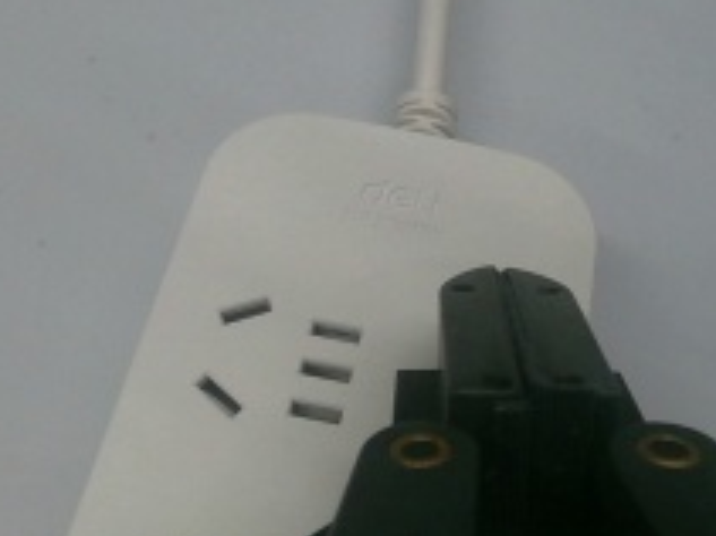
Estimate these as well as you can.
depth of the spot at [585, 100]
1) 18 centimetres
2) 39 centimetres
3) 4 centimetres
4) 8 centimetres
1
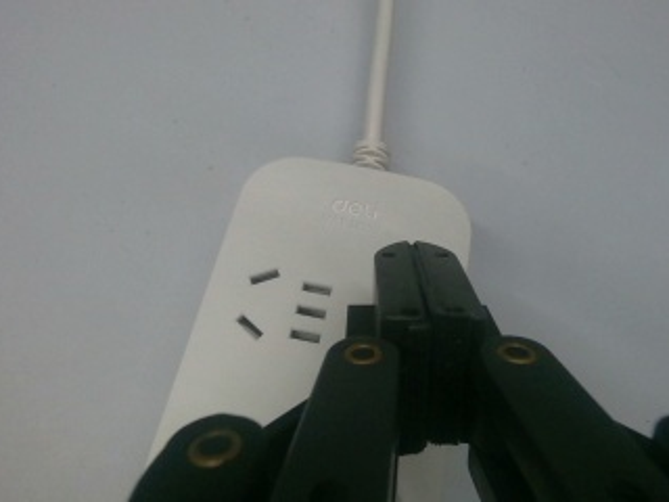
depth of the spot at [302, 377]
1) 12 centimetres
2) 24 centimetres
1
